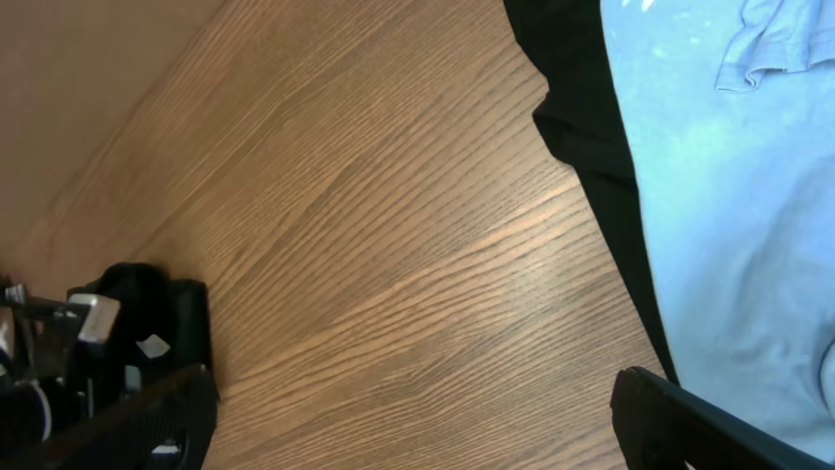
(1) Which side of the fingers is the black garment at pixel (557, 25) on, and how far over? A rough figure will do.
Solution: Looks like 102 mm to the right.
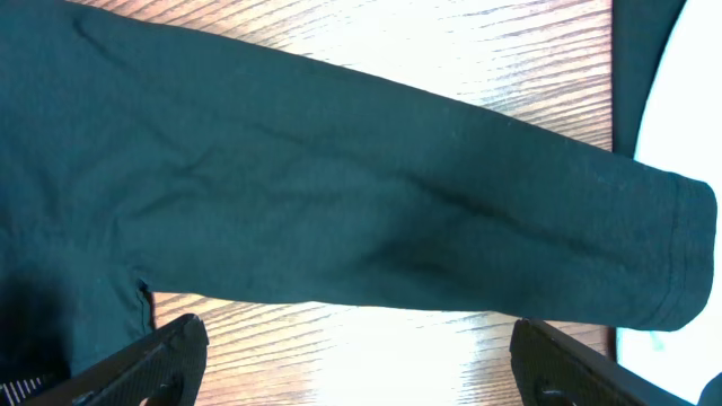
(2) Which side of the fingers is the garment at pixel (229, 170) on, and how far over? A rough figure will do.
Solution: Looks like 104 mm to the left.
